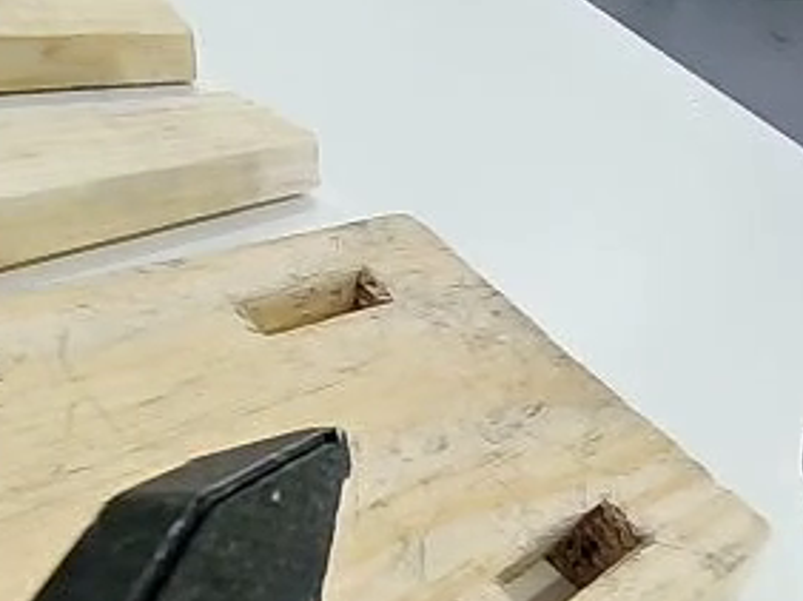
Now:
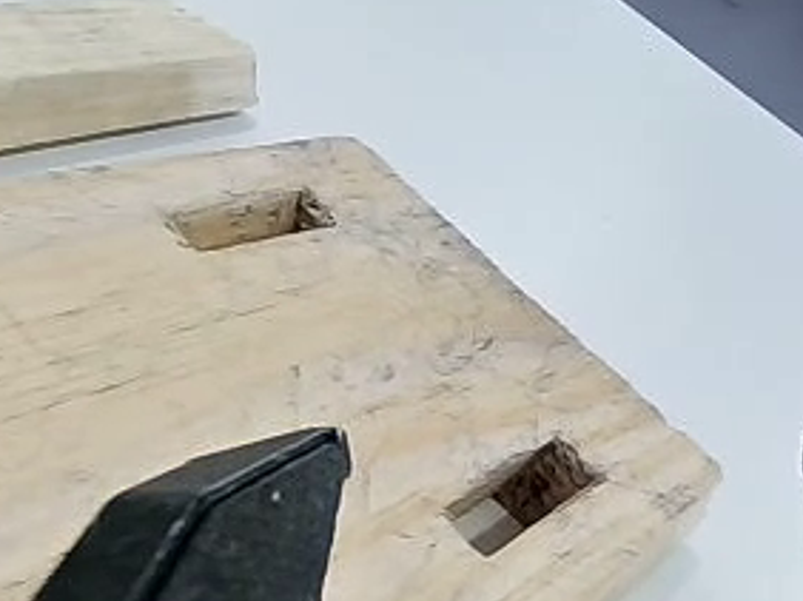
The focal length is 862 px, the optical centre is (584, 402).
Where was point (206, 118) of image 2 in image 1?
[274, 201]
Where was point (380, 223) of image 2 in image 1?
[433, 297]
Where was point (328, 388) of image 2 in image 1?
[386, 461]
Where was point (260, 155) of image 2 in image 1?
[322, 237]
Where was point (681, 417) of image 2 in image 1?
[728, 477]
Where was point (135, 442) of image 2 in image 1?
hidden
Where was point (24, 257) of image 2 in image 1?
[111, 350]
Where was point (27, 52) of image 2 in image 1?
[112, 154]
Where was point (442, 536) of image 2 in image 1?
out of view
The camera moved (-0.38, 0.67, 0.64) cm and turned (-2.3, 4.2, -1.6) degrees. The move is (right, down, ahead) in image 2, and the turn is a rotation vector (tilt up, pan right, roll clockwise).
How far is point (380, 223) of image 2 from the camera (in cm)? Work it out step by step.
Same point in image 1: (433, 297)
Lens distortion: small
Without the rotation = (433, 297) rotated by (2.3, -4.2, 1.6) degrees = (369, 255)
Disparity in y = 255 - 223 = 32 px
Pixels from centre = 255 - 402 = -147 px
Depth = (focal length * move down - pixels from centre * move ahead) / disparity = (862 * 0.67 - (-147) * 0.64) / 32 = (577.54 - (-94.08)) / 32 = 671.62 / 32 = 21.0 cm
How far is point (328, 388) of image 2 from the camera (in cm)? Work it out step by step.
Same point in image 1: (386, 461)
Lens distortion: small
Without the rotation = (386, 461) rotated by (2.3, -4.2, 1.6) degrees = (318, 421)
Disparity in y = 421 - 388 = 33 px
Pixels from centre = 421 - 402 = 19 px
Depth = (focal length * move down - pixels from centre * move ahead) / disparity = (862 * 0.67 - 19 * 0.64) / 33 = (577.54 - 12.16) / 33 = 565.38 / 33 = 17.1 cm
